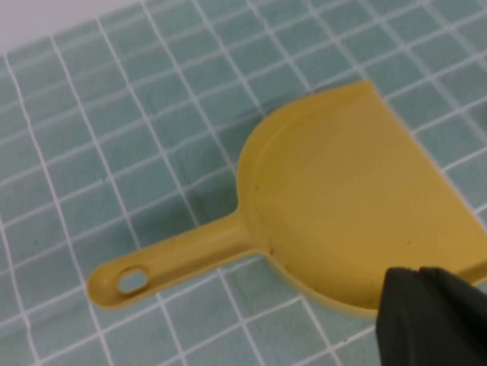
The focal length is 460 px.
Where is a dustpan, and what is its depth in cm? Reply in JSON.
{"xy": [358, 214], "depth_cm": 35.7}
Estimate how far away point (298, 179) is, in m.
0.375
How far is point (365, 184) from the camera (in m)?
0.367
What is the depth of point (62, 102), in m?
0.429
